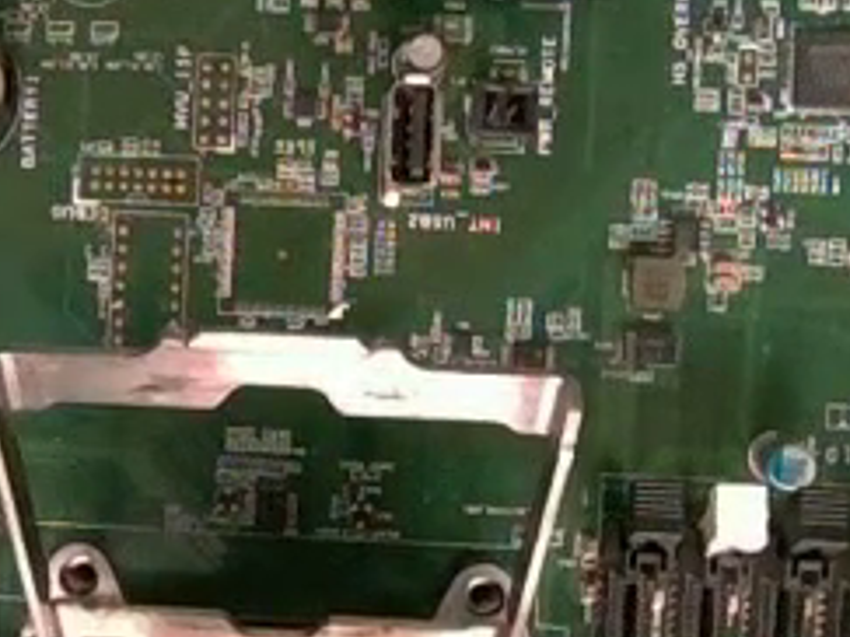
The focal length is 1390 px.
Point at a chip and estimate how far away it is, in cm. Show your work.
Location: (837, 57)
Opposite edges: (834, 26), (834, 113)
Size in pixels = 113 − 26 = 87 px
True size ≈ 1.2 cm
Distance from the camera = focal length × true size / size in pixels = 1390 × 1.2 / 87 = 19.2 cm
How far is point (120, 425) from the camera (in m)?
0.19
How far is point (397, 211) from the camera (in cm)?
19.0
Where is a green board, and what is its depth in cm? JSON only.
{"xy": [788, 113], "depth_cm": 18.8}
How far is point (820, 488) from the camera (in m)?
0.18
